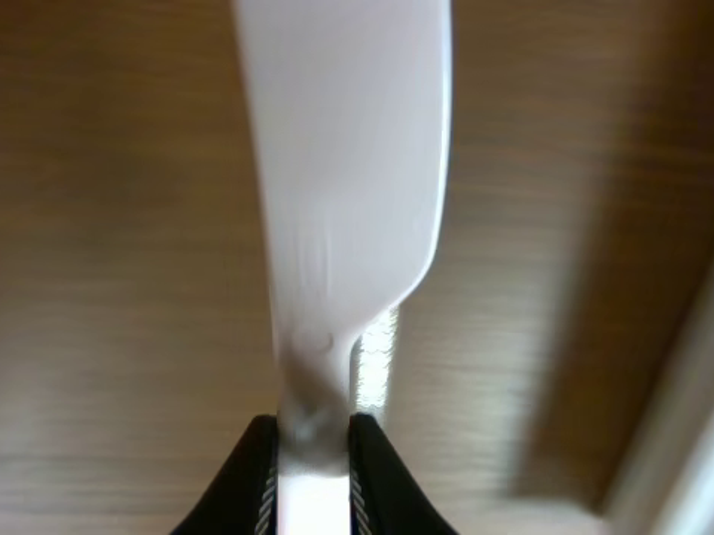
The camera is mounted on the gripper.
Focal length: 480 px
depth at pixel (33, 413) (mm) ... 188
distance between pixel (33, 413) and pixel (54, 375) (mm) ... 22
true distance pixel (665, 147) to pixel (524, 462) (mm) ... 156
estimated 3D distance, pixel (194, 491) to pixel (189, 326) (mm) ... 88
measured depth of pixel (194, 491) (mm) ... 218
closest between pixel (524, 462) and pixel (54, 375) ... pixel (54, 375)
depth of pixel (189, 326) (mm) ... 185
